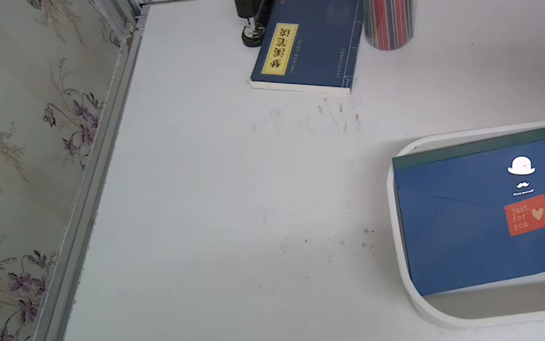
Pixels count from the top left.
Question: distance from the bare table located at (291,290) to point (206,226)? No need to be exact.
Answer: 12 cm

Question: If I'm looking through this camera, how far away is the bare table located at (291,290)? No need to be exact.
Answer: 34 cm

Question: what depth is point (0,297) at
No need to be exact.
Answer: 42 cm

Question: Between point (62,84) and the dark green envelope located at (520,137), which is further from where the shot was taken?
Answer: point (62,84)

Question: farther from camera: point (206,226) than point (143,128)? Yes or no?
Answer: no

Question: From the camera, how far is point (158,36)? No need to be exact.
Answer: 60 cm

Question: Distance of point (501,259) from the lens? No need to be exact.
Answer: 27 cm

